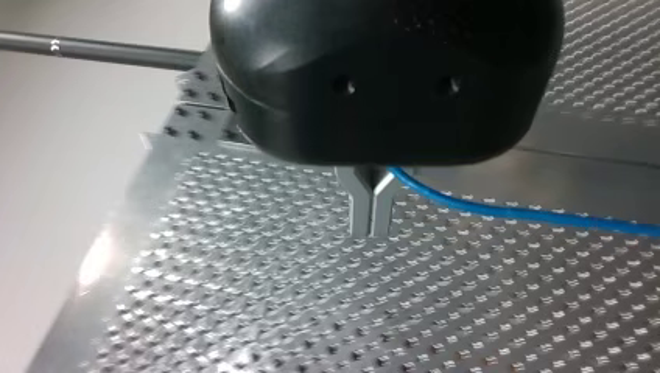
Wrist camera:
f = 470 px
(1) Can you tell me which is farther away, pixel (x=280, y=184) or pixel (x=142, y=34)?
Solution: pixel (x=142, y=34)
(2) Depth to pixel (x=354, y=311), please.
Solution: 40.1 centimetres
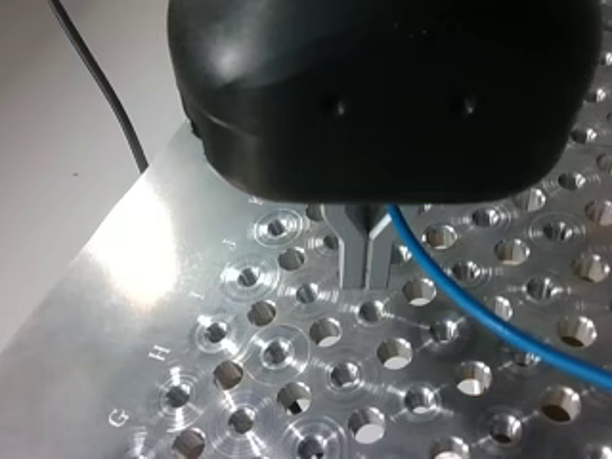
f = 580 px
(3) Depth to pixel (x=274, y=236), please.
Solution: 18.5 centimetres
